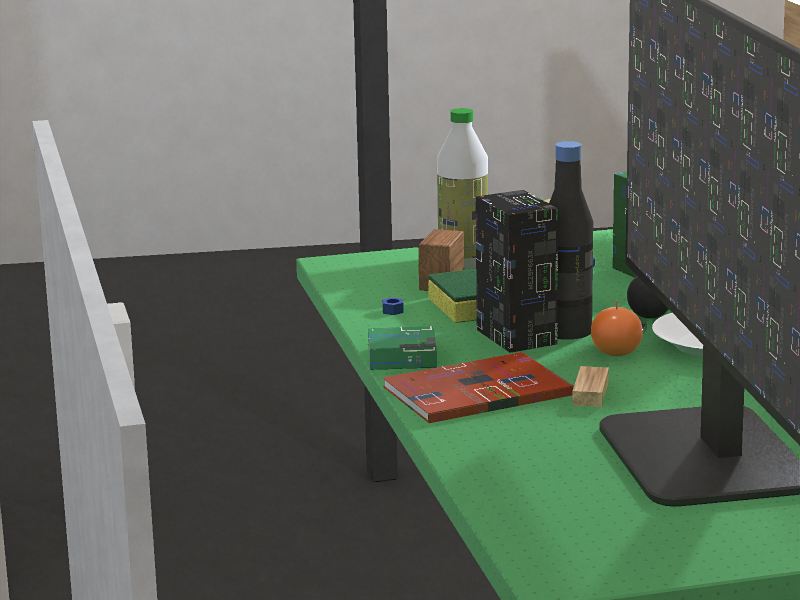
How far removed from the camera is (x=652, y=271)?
2.105 m

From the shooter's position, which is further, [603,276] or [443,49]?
[443,49]

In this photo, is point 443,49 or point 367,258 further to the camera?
point 443,49

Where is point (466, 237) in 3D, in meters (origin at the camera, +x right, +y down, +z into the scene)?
(0.088, -0.082, 2.582)

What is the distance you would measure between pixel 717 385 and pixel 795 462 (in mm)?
109

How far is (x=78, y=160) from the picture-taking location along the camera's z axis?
5714 millimetres

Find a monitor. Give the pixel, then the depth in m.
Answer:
(715, 246), 1.891 m

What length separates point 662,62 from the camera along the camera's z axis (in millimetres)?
2013

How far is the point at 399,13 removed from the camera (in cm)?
570.7

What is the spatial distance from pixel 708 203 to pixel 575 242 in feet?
1.323

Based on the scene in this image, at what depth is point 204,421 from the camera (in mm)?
4589

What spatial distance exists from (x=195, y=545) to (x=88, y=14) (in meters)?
2.136

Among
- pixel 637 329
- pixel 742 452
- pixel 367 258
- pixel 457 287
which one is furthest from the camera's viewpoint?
pixel 367 258

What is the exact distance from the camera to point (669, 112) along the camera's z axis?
200.3 cm

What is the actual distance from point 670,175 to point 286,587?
1956 mm

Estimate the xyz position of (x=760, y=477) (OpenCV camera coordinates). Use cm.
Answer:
(35.3, 17.4, 191.9)

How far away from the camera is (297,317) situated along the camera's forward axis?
527.4 centimetres

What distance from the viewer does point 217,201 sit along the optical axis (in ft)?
19.063

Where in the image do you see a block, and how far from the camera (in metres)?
[590,386], 2.139 metres
